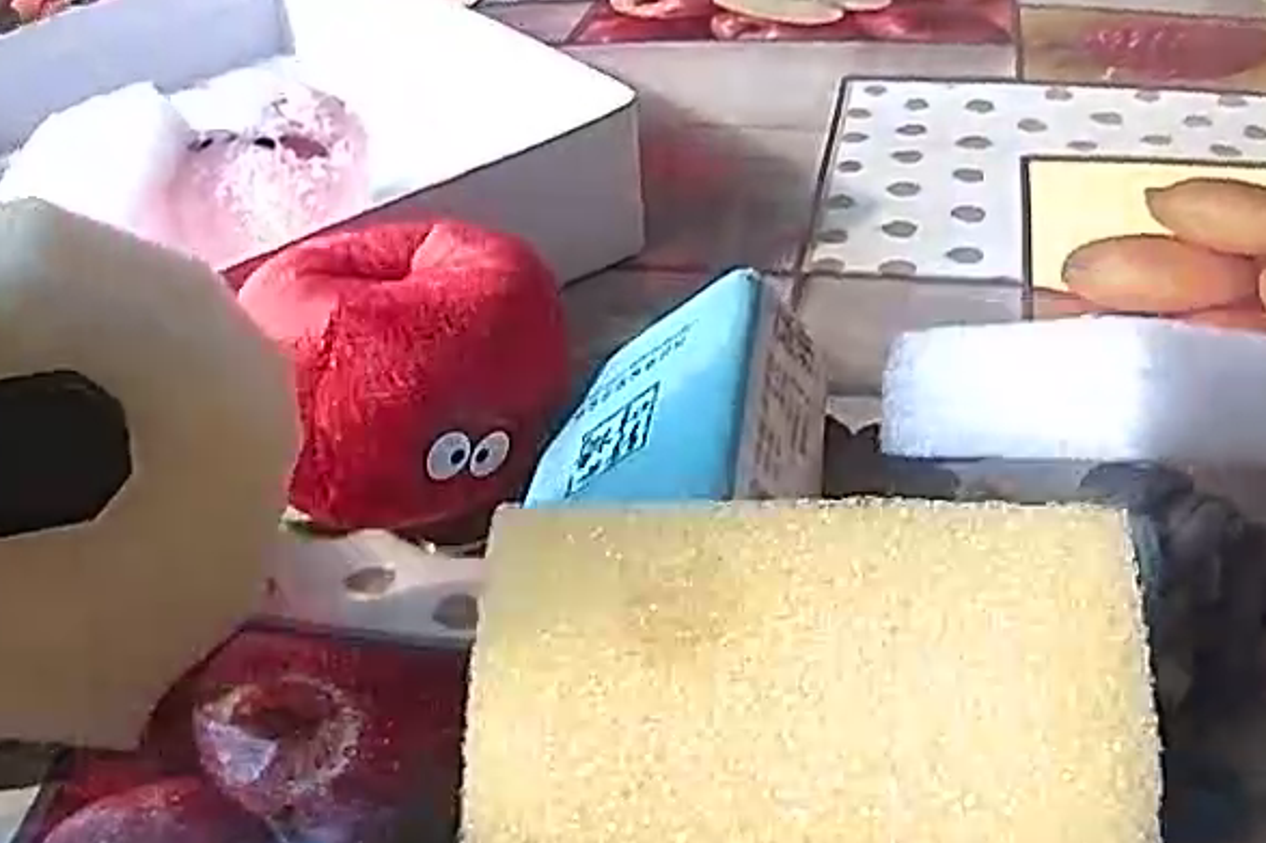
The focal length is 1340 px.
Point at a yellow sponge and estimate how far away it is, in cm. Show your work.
Location: (805, 759)
Opposite edges: (462, 761), (1161, 761)
Size in pixels = 1161 - 462 = 699 px
Physical size: about 5.6 cm
Distance from the camera = focal length * physical size / size in pixels = 1340 * 5.6 / 699 = 10.7 cm
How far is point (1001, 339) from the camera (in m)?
0.202
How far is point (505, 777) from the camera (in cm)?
10.2
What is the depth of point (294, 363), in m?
0.213
